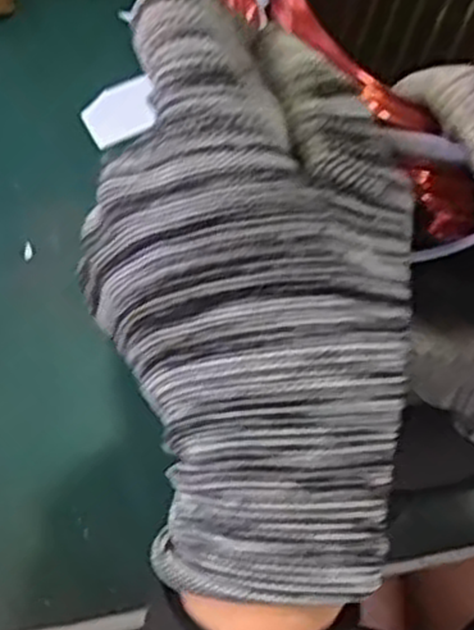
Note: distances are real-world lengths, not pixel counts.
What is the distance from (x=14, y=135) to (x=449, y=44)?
7.96 inches

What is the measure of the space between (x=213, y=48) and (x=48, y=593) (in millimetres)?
232

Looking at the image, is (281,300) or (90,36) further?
(90,36)

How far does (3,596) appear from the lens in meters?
0.33

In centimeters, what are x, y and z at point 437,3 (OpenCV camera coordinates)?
(7.0, -11.1, 32.8)

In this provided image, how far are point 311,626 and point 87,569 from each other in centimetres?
16.9

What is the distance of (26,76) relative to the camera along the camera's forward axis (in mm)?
441

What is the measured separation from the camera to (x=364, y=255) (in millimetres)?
193

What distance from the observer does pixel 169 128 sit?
183 mm

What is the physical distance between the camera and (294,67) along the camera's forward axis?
0.21 m

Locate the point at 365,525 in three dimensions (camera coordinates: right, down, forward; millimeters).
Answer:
(29, 48, 194)

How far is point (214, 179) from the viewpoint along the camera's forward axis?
0.18m

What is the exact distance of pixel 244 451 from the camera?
19.0 centimetres

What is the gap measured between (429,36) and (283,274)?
0.638 ft

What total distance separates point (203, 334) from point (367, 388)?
3.8cm

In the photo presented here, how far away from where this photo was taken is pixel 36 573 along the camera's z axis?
0.34 m

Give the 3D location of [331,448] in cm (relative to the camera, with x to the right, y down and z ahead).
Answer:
(2.0, 3.0, 18.7)

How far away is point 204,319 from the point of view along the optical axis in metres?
0.19

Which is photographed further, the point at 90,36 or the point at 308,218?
the point at 90,36
